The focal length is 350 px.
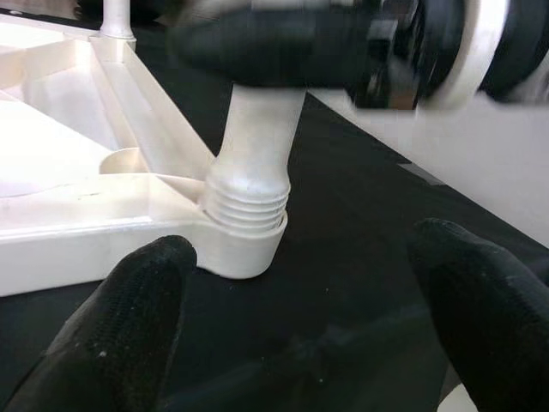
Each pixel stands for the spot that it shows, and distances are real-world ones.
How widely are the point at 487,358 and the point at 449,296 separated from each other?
1.4 centimetres

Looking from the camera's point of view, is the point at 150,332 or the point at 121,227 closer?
the point at 150,332

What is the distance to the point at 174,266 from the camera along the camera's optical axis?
84mm

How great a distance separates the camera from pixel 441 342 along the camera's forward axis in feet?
0.26

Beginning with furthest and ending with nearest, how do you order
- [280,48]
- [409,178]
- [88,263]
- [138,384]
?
[409,178] → [88,263] → [280,48] → [138,384]

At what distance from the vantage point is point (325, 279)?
0.26 meters

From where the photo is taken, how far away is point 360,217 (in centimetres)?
35.9

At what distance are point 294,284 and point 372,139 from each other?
0.43 m

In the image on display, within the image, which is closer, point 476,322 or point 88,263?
point 476,322

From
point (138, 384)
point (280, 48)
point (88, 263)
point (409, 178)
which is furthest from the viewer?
point (409, 178)

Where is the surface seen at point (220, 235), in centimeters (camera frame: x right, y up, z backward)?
(-3.3, -1.8, -20.9)

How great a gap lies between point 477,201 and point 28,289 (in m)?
0.56

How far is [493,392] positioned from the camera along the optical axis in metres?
0.07

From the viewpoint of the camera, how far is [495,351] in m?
0.06

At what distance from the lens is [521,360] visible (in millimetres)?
59

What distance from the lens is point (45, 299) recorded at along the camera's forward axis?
182mm

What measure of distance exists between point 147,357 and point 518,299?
0.228ft

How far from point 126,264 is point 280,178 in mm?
137

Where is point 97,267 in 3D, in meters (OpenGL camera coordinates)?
(-0.092, -0.032, -0.182)

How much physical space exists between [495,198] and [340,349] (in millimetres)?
425

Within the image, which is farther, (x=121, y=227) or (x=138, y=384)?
(x=121, y=227)

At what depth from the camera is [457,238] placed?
0.270 ft

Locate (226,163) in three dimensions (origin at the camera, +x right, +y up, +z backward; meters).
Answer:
(-0.027, 0.024, -0.199)
